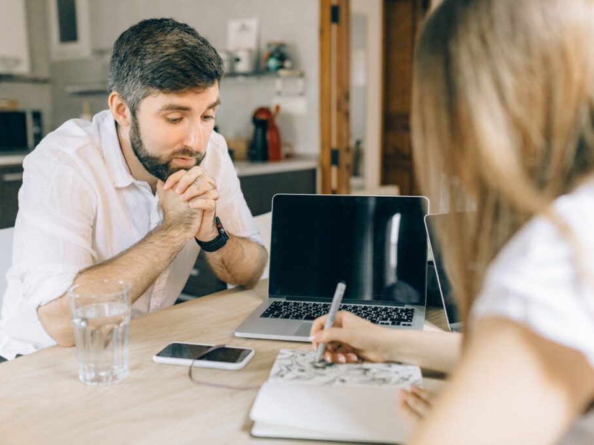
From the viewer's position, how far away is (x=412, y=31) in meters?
4.68

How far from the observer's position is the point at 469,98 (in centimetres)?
55

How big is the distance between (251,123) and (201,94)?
7.71 ft

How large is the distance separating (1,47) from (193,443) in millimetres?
4092

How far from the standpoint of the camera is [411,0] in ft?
15.2

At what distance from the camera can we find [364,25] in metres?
4.29

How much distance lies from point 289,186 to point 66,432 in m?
2.68

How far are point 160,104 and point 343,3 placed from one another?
2299mm

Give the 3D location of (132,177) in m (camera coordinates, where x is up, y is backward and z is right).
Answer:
(0.11, -1.46, -0.42)

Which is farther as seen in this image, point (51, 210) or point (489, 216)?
point (51, 210)

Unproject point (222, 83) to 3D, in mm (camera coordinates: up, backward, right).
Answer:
(908, -3728, -484)

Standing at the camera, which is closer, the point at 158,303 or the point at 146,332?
the point at 146,332

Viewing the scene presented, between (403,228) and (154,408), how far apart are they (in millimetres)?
682

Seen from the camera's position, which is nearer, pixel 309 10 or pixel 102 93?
pixel 309 10

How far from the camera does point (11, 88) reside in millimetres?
4487

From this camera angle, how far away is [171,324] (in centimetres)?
116

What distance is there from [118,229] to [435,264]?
2.56 ft

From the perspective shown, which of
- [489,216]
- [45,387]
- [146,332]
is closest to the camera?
[489,216]

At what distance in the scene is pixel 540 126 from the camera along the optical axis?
54 centimetres

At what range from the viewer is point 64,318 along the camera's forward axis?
1112mm

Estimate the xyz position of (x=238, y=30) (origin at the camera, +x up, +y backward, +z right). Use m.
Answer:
(1.20, -3.59, -0.36)

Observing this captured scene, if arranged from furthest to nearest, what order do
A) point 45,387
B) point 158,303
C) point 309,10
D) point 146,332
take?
point 309,10 → point 158,303 → point 146,332 → point 45,387

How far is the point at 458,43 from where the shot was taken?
0.56 metres
